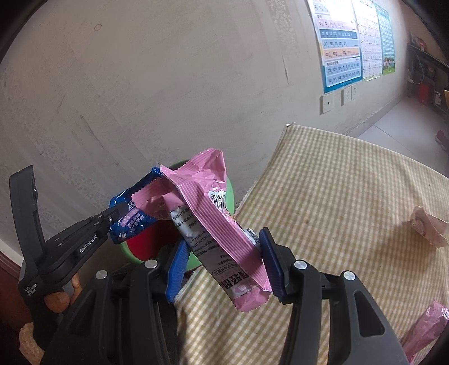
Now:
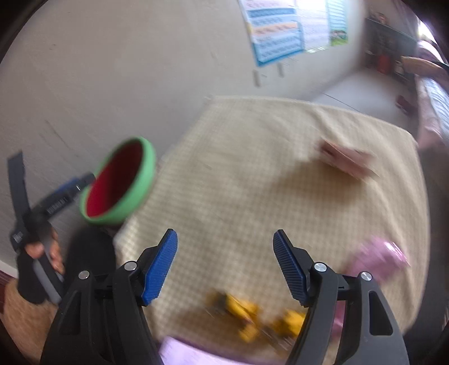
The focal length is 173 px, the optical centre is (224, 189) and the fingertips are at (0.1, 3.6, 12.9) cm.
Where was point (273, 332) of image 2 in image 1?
out of view
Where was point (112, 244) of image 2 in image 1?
[173, 304]
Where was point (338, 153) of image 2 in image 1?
[428, 222]
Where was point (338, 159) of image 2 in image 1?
[426, 227]
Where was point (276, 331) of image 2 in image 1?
out of view
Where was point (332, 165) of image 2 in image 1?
[421, 232]
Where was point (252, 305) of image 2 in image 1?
out of view
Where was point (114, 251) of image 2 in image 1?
[176, 312]
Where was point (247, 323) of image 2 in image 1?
out of view
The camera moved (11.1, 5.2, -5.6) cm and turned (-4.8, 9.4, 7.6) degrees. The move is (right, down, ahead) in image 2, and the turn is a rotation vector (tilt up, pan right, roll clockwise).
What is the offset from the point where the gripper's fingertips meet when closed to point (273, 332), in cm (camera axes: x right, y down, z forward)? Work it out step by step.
In image 1: out of view, so can't triangulate
Depth by eye ≈ 14.9 cm
Right of the camera ≈ 5.8 cm
Down from the camera ≈ 17.2 cm
From the fingertips = (right, down, depth) - fingertips = (5.8, 17.2, 14.9) - (0.1, 3.6, 12.9) = (5.7, 13.6, 2.0) cm
Is that point where the fingertips would close? no
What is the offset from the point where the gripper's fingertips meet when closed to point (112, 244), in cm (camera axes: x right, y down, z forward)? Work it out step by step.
In image 1: (173, 304)
Lens distortion: too large to triangulate
Depth by eye ≈ 25.3 cm
Right of the camera ≈ -20.5 cm
Down from the camera ≈ 10.1 cm
From the fingertips = (right, down, depth) - fingertips = (-20.5, 10.1, 25.3) - (0.1, 3.6, 12.9) = (-20.6, 6.5, 12.4) cm
Is that point where the fingertips would close? no
